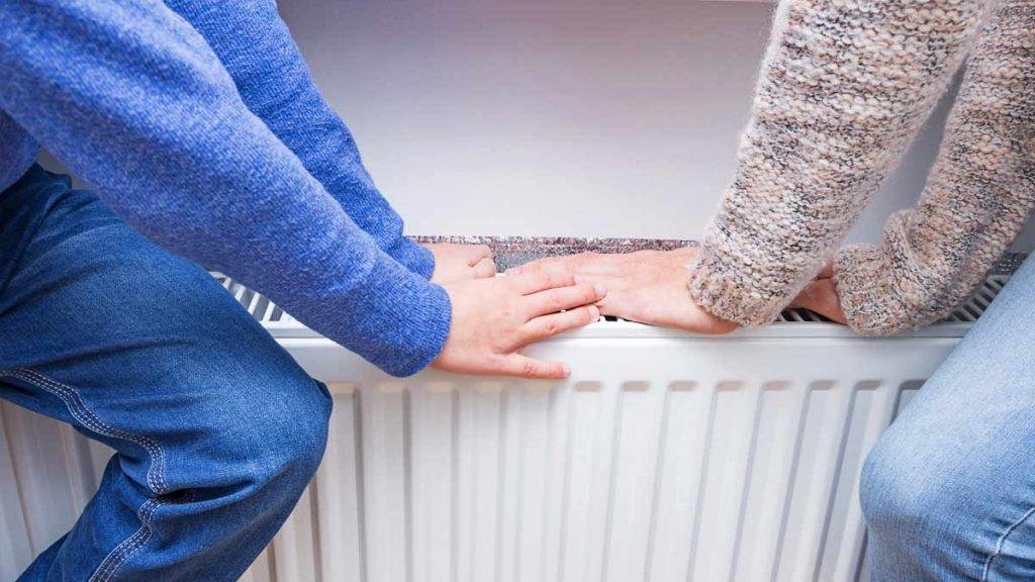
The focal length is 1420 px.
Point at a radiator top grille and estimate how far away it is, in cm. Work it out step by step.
Pixel: (566, 249)
Endpoints: (212, 274), (1007, 280)
Span in the image = √((1007 − 212)² + (280 − 274)²) = 795 px
Physical span ≈ 67.0 cm
Distance from the camera = focal length × physical span / span in the image = 1420 × 67.0 / 795 = 119.7 cm
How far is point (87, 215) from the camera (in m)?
0.966
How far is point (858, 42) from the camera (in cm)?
86.8
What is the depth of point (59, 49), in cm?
73.8
